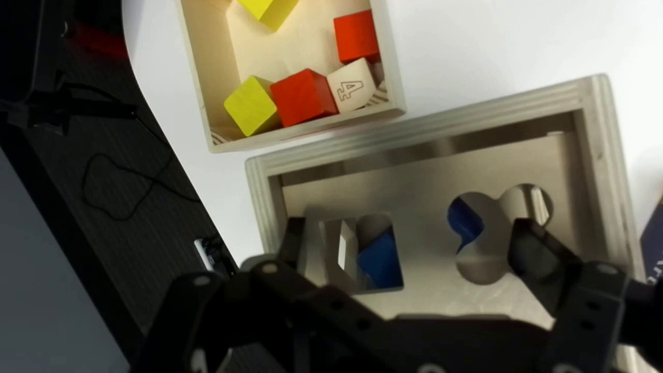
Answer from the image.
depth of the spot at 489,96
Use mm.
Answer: It's roughly 264 millimetres from the lens.
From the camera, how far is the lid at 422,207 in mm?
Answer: Looks like 157 millimetres.
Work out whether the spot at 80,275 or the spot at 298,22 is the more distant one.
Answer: The spot at 80,275, I'd say.
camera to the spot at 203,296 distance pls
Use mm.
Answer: Somewhere near 100 millimetres.
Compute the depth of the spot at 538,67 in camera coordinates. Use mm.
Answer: Estimated at 254 millimetres.
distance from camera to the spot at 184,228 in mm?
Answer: The spot at 184,228 sits about 1283 millimetres away.
